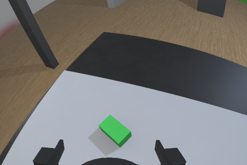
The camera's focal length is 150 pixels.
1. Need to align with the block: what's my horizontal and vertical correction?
Right by 0.7 centimetres, up by 0.2 centimetres.
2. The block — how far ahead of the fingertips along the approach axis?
Approx. 3.1 centimetres.
